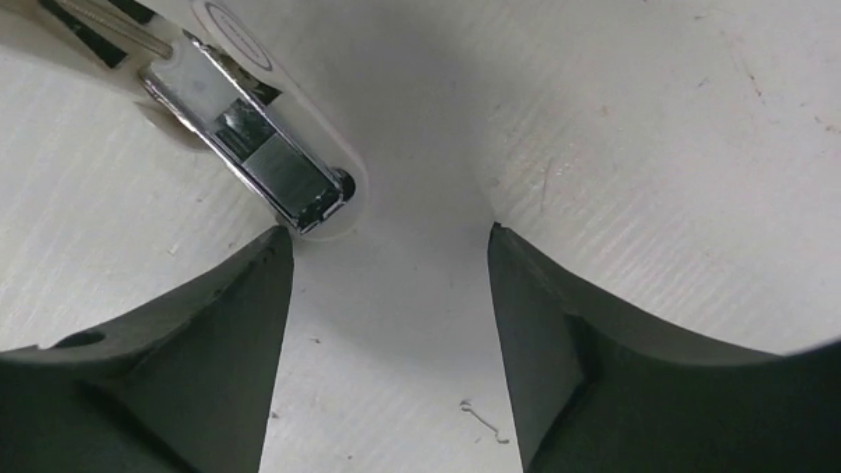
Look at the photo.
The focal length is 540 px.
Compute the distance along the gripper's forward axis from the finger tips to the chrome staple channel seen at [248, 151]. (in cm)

0.6 cm

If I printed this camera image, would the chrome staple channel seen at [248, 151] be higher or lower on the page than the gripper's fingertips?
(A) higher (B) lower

A

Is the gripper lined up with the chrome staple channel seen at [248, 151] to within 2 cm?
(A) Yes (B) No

B

